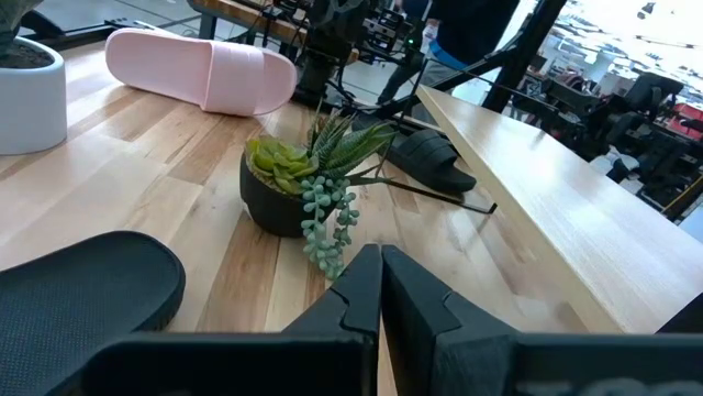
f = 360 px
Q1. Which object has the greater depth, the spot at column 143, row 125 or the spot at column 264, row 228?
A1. the spot at column 143, row 125

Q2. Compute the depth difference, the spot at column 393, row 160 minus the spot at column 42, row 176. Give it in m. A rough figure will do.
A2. 0.31 m

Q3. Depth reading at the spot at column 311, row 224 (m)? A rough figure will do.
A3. 0.31 m

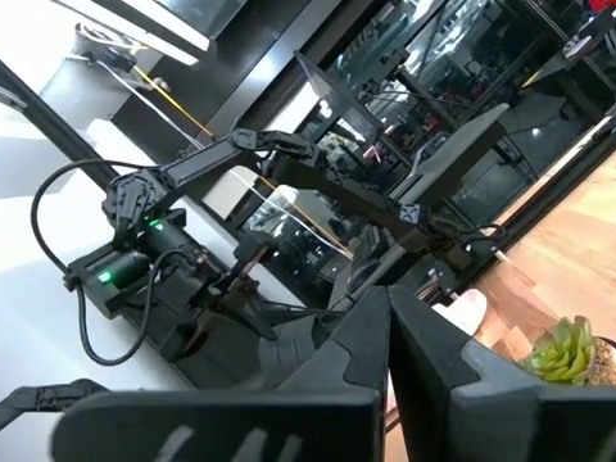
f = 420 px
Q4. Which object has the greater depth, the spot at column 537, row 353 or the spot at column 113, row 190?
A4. the spot at column 113, row 190

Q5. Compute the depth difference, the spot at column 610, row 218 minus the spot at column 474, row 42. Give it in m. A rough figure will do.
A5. -3.22 m

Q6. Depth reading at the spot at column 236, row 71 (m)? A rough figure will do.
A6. 3.69 m

